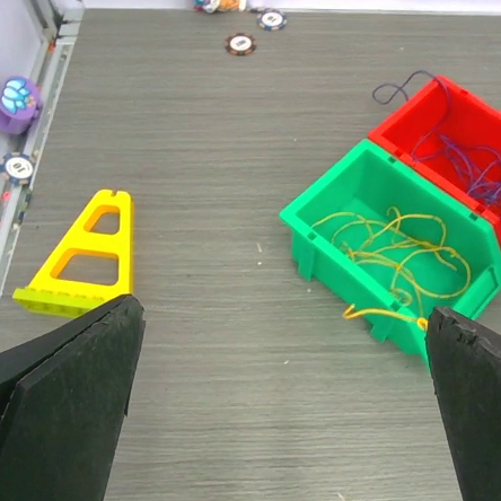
If you swept your gaze across the photo from one side edge to the other, which edge, left or right, should you start from to reach the red box at [474, 124] as late as possible?
Answer: left
If a crop mistakenly cut the red box at [474, 124] out of the photo, which half was kept, left or right?
Answer: left
To move the block at [52, 296] toward the middle of the image, do I slide it left or right?
Answer: right
If I poke the green box at [371, 183] on its right side, will it slide toward the centre of the photo?
Answer: yes
